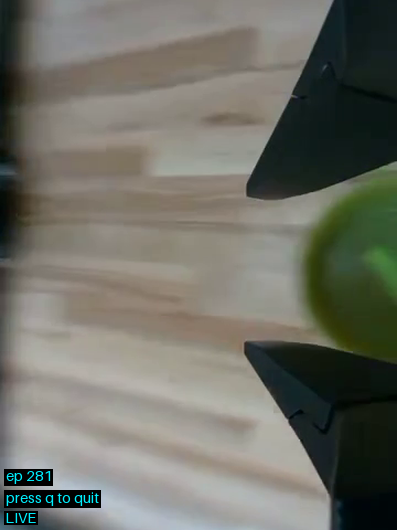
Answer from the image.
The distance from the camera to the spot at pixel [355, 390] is 6.5 centimetres.
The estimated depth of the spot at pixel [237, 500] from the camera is 30.9 centimetres.
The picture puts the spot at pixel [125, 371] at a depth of 36.1 centimetres.
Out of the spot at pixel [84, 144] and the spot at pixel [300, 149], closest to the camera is the spot at pixel [300, 149].
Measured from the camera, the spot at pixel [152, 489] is 34.3 centimetres away.
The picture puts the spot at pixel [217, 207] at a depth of 33.2 centimetres.
